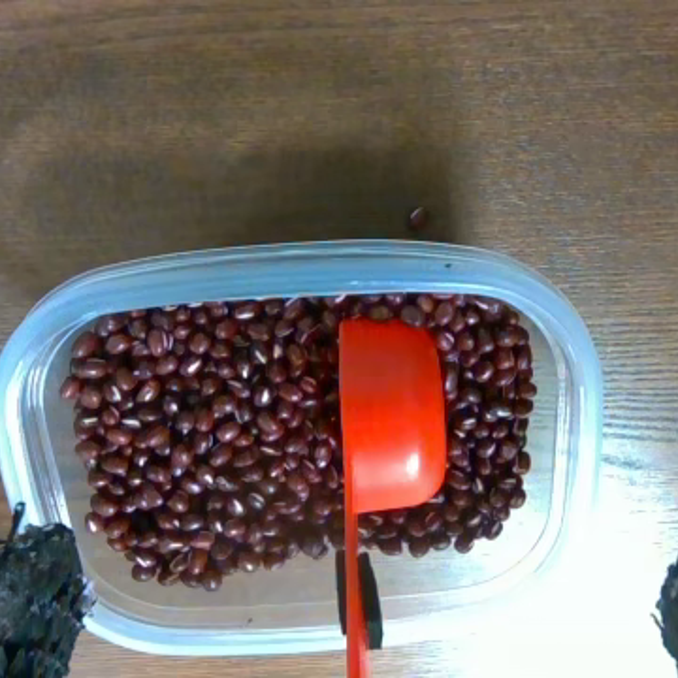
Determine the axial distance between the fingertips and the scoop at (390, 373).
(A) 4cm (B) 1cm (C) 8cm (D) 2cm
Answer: C
